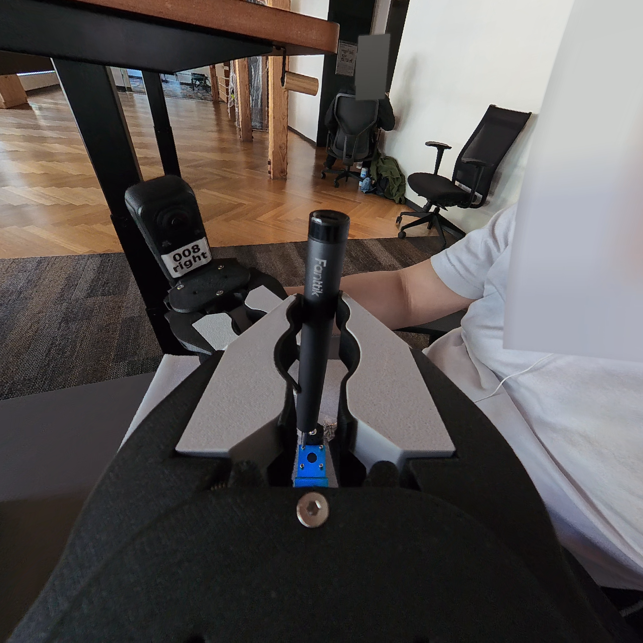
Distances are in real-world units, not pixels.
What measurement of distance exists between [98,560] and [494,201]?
2864 millimetres

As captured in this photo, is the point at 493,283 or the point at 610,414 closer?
the point at 610,414

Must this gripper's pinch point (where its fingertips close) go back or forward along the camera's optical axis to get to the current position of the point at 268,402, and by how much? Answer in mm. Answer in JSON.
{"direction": "back", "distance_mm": 77}

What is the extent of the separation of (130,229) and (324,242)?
0.616 m

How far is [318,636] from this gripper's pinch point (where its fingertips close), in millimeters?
129

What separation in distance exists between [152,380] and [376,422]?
1.069 ft

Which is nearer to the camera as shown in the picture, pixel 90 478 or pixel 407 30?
pixel 90 478

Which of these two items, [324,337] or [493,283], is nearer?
[324,337]

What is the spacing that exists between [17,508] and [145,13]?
21.90 inches

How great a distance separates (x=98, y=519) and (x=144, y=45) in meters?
0.576

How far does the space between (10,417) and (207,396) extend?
0.343 meters

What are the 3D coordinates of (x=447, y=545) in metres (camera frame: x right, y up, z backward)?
(0.021, -0.038, -0.046)

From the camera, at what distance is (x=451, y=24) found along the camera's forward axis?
2373 millimetres

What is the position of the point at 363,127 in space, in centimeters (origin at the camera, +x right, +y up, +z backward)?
(47.0, 215.0, -299.4)

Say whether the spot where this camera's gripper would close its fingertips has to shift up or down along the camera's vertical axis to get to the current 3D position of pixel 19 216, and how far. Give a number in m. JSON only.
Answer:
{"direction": "up", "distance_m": 0.751}

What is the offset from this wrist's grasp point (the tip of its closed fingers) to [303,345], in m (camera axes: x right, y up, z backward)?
(-0.009, -0.027, 0.011)

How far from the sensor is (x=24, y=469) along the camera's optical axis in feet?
0.776

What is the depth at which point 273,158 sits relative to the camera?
3.214 m

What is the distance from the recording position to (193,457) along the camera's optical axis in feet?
0.207

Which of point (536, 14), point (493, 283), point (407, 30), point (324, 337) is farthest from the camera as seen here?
point (407, 30)

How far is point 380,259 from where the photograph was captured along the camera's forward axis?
6.927 feet

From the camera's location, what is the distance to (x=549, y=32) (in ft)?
5.783

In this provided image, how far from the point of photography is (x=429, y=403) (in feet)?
0.246

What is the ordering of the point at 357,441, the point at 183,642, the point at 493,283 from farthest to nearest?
1. the point at 493,283
2. the point at 357,441
3. the point at 183,642

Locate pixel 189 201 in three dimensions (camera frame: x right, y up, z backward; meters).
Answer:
(-0.098, 0.089, -0.202)

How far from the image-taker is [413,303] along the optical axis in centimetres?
40.3

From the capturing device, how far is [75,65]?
0.390 m
